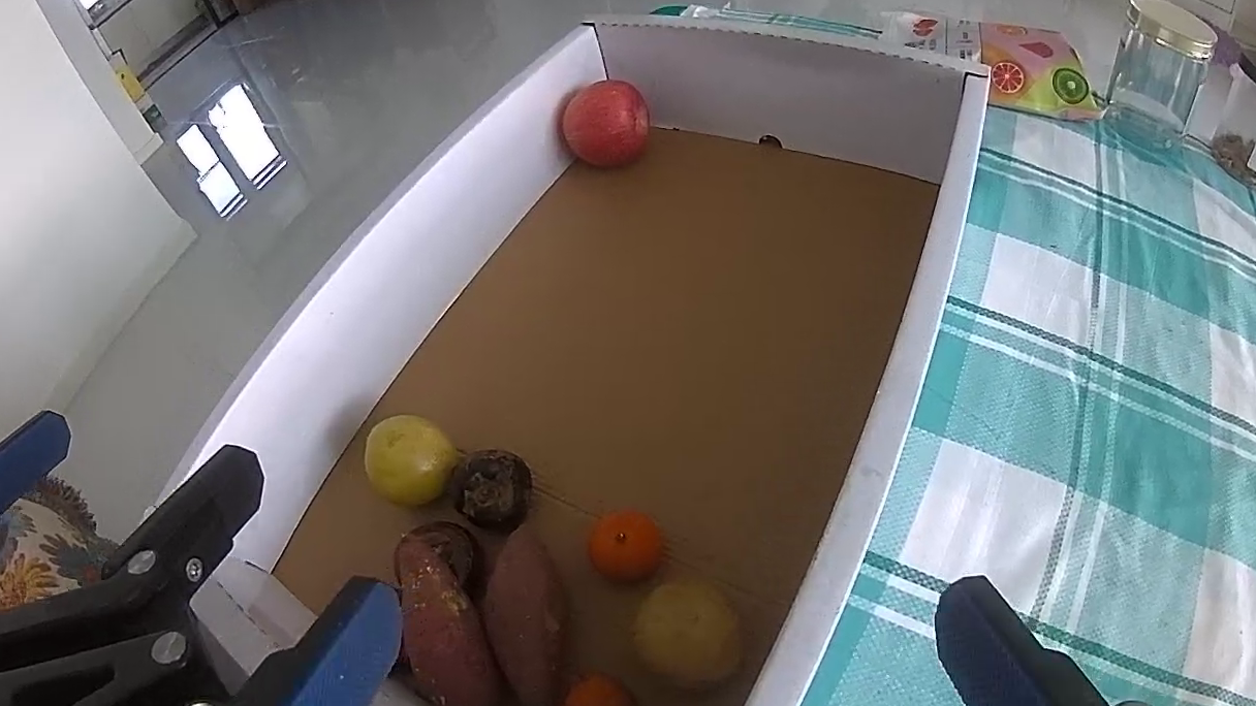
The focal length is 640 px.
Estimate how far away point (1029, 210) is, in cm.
39.6
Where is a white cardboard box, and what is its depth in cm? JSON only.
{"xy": [852, 100], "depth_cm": 39.3}
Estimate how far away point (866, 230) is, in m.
0.398
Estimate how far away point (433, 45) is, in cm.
202.0
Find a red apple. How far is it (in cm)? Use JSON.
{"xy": [605, 119], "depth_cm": 42.8}
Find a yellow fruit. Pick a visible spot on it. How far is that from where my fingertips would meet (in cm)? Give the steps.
Where the fingertips would meet: at (670, 573), depth ≈ 12.9 cm
Yellow fruit: at (686, 632), depth ≈ 25.2 cm
Ahead = object depth − fingertip depth = 25.2 − 12.9 = 12.3 cm
Right of the fingertips ≈ 0.8 cm
Down from the fingertips ≈ 6.1 cm
Total distance = √(ahead² + right² + down²) = √(12.3² + 0.8² + 6.1²) = 13.8 cm
